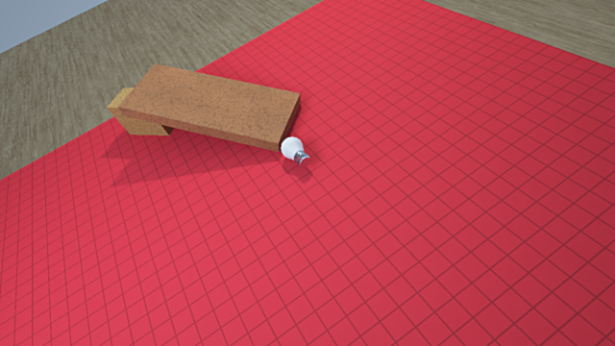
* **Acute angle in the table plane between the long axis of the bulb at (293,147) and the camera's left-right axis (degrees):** 58
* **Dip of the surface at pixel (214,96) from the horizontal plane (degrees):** 16
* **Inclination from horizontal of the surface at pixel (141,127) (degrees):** 90
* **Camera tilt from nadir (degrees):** 43
